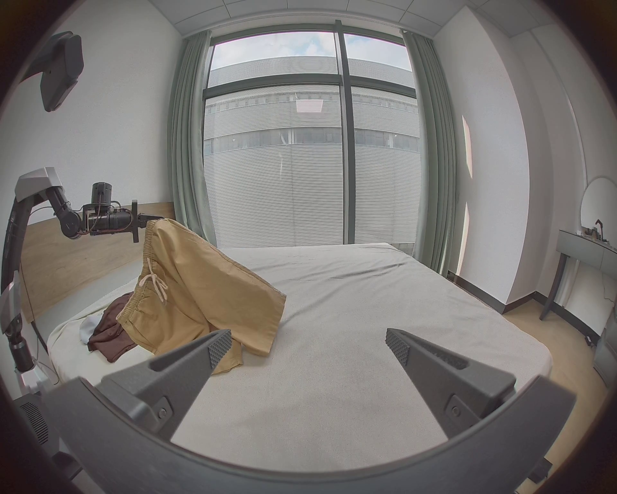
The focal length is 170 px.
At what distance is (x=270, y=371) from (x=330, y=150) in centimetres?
165.7

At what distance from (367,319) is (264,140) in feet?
5.37

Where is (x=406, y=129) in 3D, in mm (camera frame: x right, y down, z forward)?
(965, -1152, 1276)

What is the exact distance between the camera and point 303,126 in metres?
1.36

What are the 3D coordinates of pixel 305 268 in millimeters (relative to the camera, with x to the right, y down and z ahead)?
(-16, 125, 975)

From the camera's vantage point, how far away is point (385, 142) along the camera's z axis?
1316mm

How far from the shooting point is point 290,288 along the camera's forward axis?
0.76m

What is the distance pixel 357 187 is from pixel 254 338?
4.581 feet

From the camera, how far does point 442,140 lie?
1.14m

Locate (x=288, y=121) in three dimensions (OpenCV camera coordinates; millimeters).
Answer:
(-193, -1191, 1343)

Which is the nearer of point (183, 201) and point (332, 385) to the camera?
point (332, 385)

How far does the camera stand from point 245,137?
4.461ft

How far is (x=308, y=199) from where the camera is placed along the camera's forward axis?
1537mm

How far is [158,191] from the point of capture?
3.625 feet

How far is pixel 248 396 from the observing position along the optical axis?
0.28 m

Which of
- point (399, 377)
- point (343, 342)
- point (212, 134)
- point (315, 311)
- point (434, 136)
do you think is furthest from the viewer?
point (212, 134)

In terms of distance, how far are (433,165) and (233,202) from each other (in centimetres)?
194.6

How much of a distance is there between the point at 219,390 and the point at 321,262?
875 mm

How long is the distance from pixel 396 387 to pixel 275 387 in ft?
0.90

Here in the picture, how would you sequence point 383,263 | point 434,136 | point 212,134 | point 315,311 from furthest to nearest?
point 212,134
point 434,136
point 383,263
point 315,311

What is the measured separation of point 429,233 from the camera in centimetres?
138.5

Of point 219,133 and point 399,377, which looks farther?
point 219,133

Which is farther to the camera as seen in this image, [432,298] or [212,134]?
[212,134]
